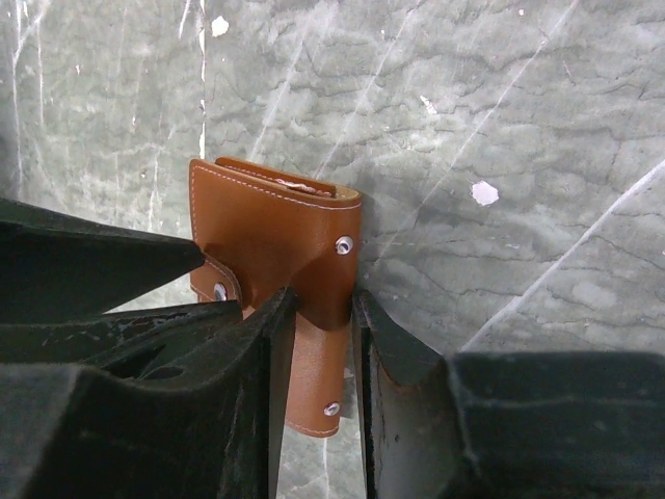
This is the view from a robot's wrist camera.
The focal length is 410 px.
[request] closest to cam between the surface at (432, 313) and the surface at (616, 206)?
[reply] The surface at (616, 206).
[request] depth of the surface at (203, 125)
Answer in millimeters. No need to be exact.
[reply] Approx. 169 mm.
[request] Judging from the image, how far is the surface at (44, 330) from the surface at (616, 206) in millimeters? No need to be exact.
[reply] Approx. 142 mm.
